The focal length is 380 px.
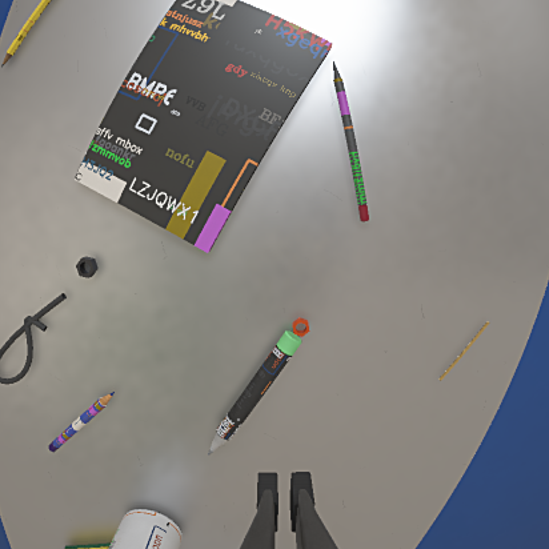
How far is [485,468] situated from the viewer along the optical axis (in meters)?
1.22

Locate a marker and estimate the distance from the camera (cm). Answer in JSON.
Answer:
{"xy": [256, 388], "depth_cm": 29.9}

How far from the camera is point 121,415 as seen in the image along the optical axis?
12.82 inches

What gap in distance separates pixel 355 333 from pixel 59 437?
31.7cm

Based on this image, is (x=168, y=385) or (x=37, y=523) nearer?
(x=168, y=385)

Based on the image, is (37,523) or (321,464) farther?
(37,523)

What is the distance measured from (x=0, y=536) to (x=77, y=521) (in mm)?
2115

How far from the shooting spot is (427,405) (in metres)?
0.32

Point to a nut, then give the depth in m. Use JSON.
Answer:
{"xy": [300, 321], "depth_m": 0.297}

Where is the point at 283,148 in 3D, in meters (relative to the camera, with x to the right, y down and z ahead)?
(0.007, -0.097, 0.279)

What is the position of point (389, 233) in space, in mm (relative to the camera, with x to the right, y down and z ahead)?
(91, -33, 289)

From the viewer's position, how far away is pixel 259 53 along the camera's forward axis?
0.26 meters

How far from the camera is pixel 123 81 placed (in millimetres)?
263

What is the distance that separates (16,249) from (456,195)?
39.2 cm

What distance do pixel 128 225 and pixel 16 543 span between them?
1.780 ft

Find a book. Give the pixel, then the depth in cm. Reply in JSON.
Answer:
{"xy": [200, 112], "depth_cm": 26.6}

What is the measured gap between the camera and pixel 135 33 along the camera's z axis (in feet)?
0.86

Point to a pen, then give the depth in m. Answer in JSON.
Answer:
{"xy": [351, 145], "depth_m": 0.271}

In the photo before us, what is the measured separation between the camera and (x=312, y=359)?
31.0 cm

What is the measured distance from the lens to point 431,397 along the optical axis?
1.032 feet
